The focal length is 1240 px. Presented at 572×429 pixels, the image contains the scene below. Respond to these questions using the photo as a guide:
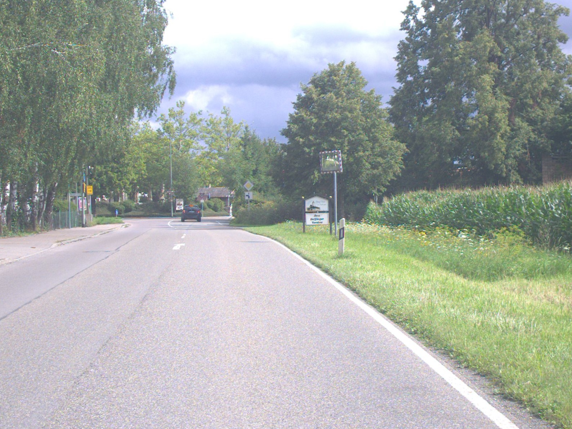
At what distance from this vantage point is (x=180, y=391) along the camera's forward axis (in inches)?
374

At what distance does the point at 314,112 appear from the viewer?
7721 centimetres

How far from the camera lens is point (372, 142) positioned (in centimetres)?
7677

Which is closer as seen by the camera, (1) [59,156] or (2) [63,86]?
(2) [63,86]

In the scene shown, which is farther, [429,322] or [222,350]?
[429,322]

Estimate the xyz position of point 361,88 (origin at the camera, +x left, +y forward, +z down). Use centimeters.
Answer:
(-473, 7808, -786)

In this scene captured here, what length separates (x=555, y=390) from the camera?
9373mm

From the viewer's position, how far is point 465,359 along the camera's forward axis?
37.5 feet

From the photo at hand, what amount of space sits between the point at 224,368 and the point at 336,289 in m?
9.25

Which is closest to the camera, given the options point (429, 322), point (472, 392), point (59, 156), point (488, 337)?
point (472, 392)

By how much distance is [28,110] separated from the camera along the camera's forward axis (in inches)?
1584

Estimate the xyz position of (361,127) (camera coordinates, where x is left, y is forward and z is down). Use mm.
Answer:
(-4681, 76646, -5311)

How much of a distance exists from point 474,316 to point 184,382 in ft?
16.2

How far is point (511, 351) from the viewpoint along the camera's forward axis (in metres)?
11.3

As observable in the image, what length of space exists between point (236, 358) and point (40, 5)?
3389cm

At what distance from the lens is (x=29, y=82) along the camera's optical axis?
40507 millimetres

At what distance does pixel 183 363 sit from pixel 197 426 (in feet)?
9.98

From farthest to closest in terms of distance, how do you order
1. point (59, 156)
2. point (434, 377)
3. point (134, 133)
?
point (134, 133) → point (59, 156) → point (434, 377)

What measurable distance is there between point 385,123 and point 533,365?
6810cm

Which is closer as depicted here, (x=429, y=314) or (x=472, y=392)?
(x=472, y=392)

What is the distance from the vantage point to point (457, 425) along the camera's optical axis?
8.26 meters

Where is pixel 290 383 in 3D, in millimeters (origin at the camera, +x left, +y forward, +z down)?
(-37, 9921, 1339)

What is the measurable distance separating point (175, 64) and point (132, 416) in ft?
179
